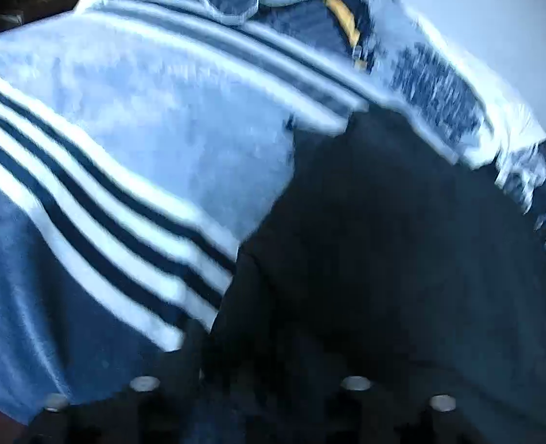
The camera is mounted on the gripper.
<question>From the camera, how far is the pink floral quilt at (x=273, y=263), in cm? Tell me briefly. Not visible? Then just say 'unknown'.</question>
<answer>unknown</answer>
<question>What is the depth value of pixel (x=22, y=268), in cm? Tell me briefly.</question>
<answer>Its depth is about 11.9 centimetres.</answer>
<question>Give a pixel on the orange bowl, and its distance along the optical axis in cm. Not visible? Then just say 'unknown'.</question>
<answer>unknown</answer>
<question>Compared with pixel (x=60, y=161), is the soft blue blanket at (x=110, y=122) closer to the camera? Write 1 for yes and 0 for no. Not visible? Then just say 'unknown'.</question>
<answer>0</answer>
<question>How far is pixel (x=110, y=253) to pixel (x=120, y=337), in cm? Tell me briefly.</question>
<answer>Straight line: 5.4 centimetres.</answer>
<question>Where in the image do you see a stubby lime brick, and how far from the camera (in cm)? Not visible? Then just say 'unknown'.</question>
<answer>unknown</answer>
